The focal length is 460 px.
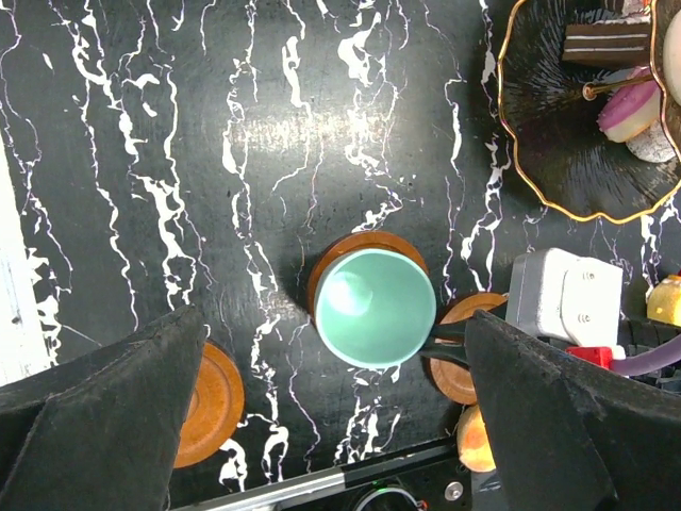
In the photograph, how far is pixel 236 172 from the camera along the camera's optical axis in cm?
35.8

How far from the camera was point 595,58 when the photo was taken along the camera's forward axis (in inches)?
16.17

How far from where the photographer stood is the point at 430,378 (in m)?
0.436

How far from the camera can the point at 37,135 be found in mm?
315

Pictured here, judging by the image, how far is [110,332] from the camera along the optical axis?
0.346m

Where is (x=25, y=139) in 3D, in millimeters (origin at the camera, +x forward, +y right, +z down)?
(313, -217, -79)

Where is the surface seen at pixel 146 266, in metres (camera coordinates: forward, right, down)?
(0.348, -0.147, 0.009)

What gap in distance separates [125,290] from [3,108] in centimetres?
14.6

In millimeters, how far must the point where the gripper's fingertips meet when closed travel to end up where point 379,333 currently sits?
220

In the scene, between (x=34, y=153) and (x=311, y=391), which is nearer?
(x=34, y=153)

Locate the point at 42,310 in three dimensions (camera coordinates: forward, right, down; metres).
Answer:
(0.331, -0.217, 0.040)

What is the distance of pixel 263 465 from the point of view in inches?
15.68

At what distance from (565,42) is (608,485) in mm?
446

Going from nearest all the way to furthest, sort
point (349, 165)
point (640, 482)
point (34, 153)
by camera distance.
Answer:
point (640, 482)
point (34, 153)
point (349, 165)

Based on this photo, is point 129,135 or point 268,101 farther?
point 268,101

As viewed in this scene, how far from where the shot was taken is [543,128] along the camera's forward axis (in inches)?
16.52

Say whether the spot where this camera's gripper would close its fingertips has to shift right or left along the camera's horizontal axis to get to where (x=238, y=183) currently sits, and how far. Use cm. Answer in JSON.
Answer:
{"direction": "left", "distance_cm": 7.6}

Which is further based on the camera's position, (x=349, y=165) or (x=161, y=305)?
(x=349, y=165)

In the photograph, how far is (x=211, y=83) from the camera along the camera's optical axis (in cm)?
34.3

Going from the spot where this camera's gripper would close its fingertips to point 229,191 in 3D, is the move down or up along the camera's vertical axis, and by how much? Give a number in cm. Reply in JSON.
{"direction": "up", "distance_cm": 6.9}

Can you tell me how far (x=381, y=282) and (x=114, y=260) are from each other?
0.666 ft

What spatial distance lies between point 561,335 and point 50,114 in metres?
0.346

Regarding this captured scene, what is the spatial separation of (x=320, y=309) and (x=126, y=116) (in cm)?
19.8

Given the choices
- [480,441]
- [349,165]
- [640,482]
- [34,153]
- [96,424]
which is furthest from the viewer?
[480,441]

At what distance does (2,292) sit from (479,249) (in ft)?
1.269

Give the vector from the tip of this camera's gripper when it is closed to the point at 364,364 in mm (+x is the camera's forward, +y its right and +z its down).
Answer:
(186, 20, 60)

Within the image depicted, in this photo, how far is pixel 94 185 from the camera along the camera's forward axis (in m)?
0.329
